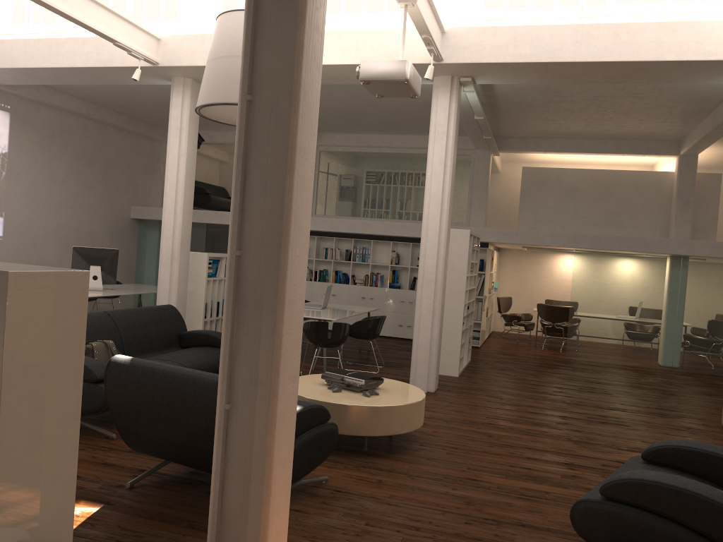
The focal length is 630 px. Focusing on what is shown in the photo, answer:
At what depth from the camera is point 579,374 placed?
42.0 feet

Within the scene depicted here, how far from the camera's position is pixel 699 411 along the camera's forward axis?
396 inches

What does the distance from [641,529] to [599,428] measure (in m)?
4.76

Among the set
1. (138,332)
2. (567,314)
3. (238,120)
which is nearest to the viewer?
(238,120)

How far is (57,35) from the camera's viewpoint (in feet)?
40.5

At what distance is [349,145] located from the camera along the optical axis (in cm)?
1699

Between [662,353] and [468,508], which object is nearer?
[468,508]

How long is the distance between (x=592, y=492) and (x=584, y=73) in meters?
6.73

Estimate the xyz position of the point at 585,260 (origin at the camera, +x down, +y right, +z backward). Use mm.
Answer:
(-243, 5311, -14834)

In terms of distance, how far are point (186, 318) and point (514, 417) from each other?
21.5 ft

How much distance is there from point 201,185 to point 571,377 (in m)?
13.2

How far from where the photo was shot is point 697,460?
15.9 ft

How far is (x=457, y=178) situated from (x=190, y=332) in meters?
9.32

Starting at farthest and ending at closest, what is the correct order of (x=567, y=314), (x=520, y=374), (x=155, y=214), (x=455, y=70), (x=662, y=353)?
(x=155, y=214), (x=567, y=314), (x=662, y=353), (x=520, y=374), (x=455, y=70)

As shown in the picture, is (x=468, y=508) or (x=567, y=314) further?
(x=567, y=314)

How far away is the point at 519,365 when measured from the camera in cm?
1329

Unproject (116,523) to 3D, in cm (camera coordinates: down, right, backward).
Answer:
(186, -180, -461)

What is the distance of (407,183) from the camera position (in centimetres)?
1670

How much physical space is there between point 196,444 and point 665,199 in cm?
1400

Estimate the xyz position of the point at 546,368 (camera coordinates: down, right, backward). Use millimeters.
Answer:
(2059, 3917, -13282)

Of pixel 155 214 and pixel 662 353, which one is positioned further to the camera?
pixel 155 214

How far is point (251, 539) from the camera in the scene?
12.6 ft

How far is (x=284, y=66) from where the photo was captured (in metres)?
3.77
